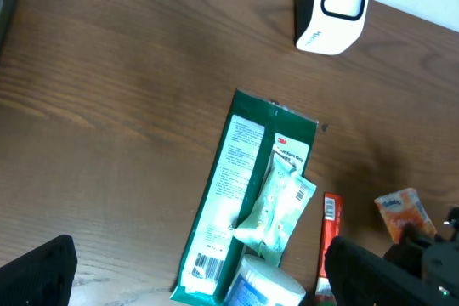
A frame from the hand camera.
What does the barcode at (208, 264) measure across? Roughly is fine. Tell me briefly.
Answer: From the image, the width of the barcode at (208, 264) is estimated at 3 cm.
